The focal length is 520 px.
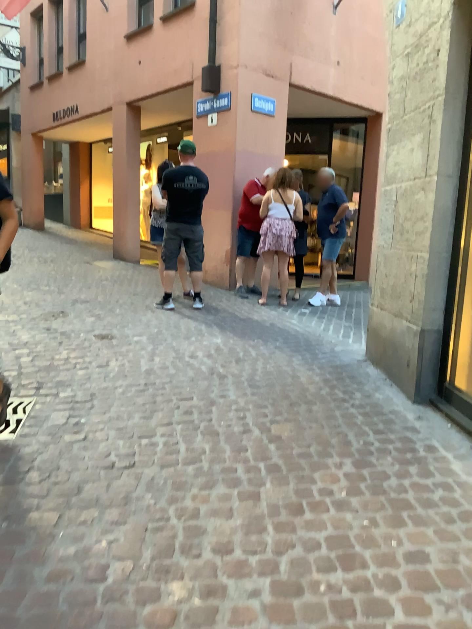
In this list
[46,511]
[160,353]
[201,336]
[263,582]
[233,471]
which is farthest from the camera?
[201,336]

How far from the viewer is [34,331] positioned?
449 cm

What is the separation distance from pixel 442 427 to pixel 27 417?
7.51 ft

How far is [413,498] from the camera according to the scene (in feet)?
7.19

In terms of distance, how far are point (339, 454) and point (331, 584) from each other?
0.93 meters

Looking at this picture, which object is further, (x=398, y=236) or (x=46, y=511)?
(x=398, y=236)

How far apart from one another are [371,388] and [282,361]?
0.76 metres

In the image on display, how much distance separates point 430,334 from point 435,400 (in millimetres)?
412

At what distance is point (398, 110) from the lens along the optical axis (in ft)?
11.7

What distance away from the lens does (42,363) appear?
3.72 metres

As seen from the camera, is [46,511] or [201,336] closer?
[46,511]

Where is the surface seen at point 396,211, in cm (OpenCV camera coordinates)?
(111, -66, 360)

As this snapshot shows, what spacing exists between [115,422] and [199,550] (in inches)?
45.7

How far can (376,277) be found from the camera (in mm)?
3906

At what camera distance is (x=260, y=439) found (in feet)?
8.84

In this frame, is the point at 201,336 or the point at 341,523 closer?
the point at 341,523

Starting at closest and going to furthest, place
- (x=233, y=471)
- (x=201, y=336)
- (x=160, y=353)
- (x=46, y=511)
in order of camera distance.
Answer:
1. (x=46, y=511)
2. (x=233, y=471)
3. (x=160, y=353)
4. (x=201, y=336)

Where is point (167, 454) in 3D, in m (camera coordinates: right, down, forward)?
(-0.32, 0.70, 2.49)

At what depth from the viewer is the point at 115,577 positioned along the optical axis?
1.66m

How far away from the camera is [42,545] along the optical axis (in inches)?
70.8

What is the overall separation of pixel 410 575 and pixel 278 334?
125 inches

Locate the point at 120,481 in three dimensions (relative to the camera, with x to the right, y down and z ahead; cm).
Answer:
(-49, 74, 223)

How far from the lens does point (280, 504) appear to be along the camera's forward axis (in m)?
2.11
